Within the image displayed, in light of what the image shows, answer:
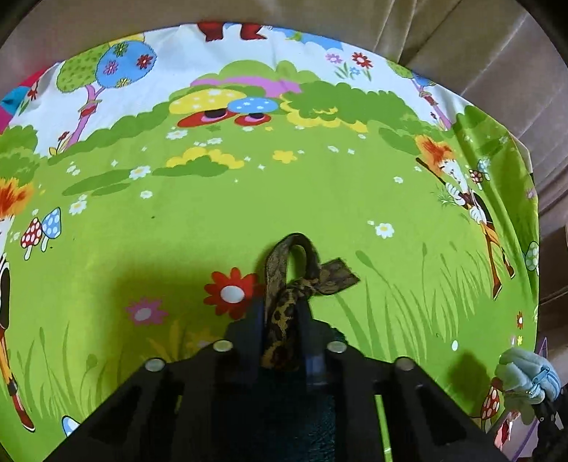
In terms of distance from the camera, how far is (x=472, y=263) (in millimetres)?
188

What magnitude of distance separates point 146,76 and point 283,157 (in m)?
0.255

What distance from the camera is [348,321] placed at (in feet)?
0.444

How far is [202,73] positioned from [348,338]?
35.4 cm

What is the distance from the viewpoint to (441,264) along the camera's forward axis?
6.93 inches

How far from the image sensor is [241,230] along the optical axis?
0.494 ft

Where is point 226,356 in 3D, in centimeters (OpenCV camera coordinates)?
(-1.9, 4.2, 6.7)

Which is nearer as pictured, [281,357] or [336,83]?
[281,357]

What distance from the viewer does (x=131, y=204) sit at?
14.2 cm

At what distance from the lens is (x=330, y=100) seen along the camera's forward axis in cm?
26.8

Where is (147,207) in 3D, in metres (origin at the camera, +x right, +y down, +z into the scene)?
(-0.099, -0.018, 0.144)

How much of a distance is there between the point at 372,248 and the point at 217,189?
12.6 centimetres

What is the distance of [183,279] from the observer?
0.415 ft

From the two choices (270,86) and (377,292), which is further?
(270,86)

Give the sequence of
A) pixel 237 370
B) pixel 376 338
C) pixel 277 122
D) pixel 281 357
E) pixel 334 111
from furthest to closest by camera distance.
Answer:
pixel 334 111 > pixel 277 122 > pixel 376 338 > pixel 281 357 > pixel 237 370

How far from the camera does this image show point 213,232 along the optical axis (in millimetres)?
146

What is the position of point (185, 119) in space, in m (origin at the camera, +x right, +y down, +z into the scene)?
(-0.100, -0.116, 0.198)

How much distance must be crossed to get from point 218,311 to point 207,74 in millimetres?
305

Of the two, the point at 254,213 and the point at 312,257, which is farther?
the point at 254,213

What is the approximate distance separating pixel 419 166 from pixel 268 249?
0.226m

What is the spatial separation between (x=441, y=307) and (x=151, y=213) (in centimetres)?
24.5

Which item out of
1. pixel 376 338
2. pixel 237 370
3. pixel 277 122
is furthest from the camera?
pixel 277 122

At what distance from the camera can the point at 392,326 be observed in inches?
5.47
